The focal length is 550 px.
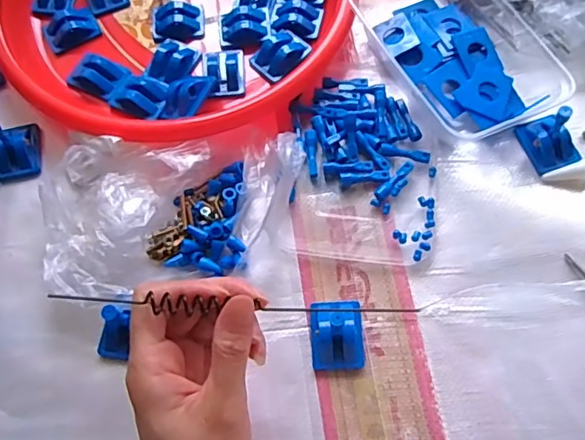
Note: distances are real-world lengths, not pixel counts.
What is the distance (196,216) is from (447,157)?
198mm

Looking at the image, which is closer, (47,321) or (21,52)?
(47,321)

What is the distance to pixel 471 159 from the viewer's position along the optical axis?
1.384 ft

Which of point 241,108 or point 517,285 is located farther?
point 241,108

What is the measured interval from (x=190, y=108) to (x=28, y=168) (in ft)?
0.439

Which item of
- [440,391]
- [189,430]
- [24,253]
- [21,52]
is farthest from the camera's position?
[21,52]

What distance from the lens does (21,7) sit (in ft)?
1.509

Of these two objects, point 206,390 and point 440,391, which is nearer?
point 206,390

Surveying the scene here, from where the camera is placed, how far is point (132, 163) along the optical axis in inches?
15.87

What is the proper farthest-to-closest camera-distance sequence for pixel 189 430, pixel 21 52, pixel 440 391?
pixel 21 52, pixel 440 391, pixel 189 430

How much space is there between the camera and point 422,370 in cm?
35.9

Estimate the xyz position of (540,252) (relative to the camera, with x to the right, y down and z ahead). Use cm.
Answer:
(17.4, 2.3, 38.5)

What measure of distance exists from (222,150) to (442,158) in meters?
0.168

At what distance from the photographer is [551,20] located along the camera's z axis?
0.428 meters

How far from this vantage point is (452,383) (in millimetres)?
355

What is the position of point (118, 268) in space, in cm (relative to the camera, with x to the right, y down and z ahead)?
(-11.6, 3.2, 36.9)

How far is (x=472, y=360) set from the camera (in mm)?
360

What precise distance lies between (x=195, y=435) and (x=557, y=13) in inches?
15.68

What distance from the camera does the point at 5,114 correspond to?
18.07 inches

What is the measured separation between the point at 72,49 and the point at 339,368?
347 millimetres

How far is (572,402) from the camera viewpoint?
1.149 feet

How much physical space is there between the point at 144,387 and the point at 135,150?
19.2 centimetres

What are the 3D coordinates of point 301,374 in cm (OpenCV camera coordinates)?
(0.6, 10.1, 36.2)
